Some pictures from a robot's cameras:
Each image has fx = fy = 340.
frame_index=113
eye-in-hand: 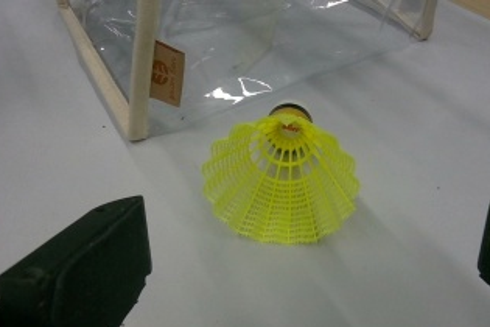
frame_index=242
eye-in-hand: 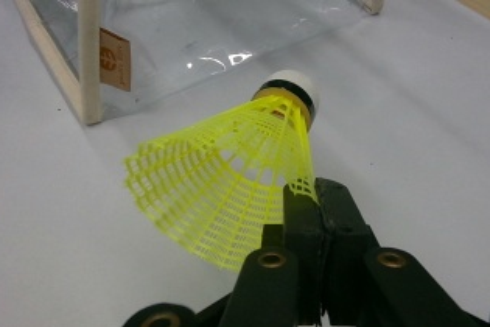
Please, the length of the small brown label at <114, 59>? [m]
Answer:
about 0.030 m
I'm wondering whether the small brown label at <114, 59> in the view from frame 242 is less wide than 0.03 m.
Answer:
yes
